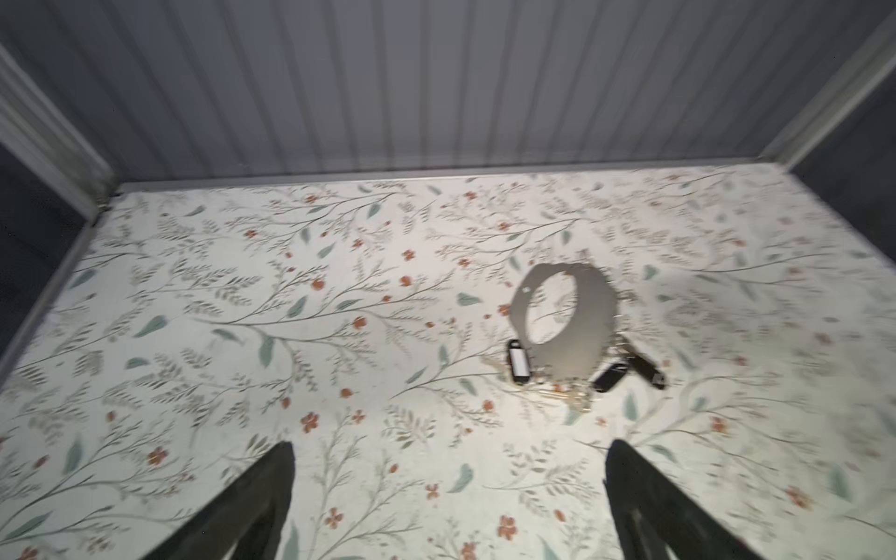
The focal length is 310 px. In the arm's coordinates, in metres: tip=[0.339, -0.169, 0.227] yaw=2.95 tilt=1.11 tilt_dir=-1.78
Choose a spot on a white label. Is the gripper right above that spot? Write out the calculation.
White label: pixel (519, 363)
Going straight down, the gripper lands at: (435, 507)
Error right in the picture ≈ 0.090 m
Error up in the picture ≈ 0.122 m
Picture right, in the arm's axes = (cos(yaw), sin(yaw)) = (cos(2.95), sin(2.95)) = (-0.982, 0.190)
Picture up, in the arm's axes = (-sin(yaw), cos(yaw)) = (-0.190, -0.982)
Move = error right × picture right + error up × picture up = 0.090 × (-0.982, 0.190) + 0.122 × (-0.190, -0.982) = (-0.112, -0.103) m
Target = tip + move = (0.339, -0.169) + (-0.112, -0.103) = (0.227, -0.272) m
Length of the move = √((-0.112)² + (-0.103)²) = 0.152 m
Lined up (within 0.02 m)? 0.152 ≥ 0.02, so no
